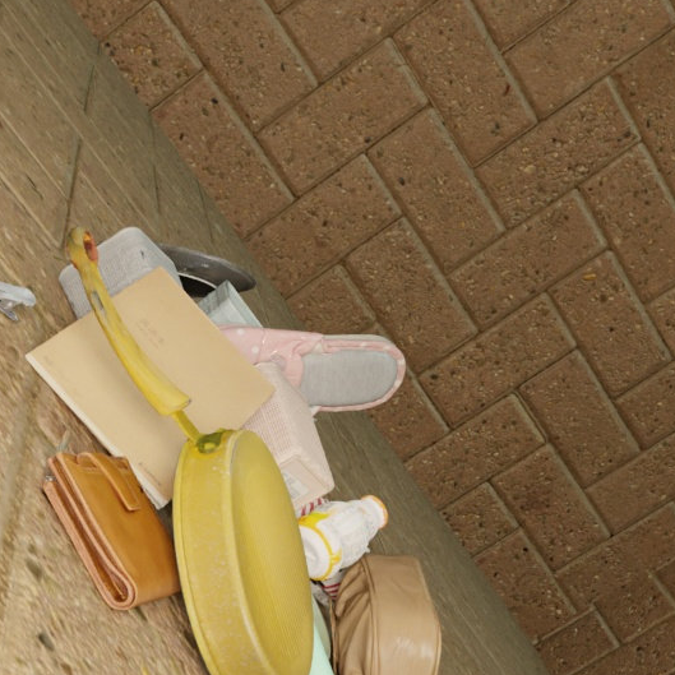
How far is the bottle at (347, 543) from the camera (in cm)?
110.2
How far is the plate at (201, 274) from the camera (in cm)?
125.8
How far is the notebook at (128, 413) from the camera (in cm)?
93.3
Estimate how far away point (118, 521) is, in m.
0.749
